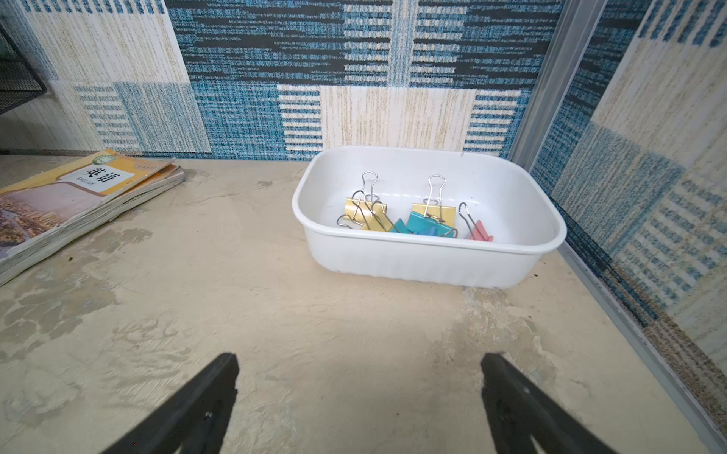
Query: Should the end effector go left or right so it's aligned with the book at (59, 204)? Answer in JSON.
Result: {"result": "left"}
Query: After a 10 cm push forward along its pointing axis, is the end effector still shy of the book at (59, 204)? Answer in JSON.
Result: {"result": true}
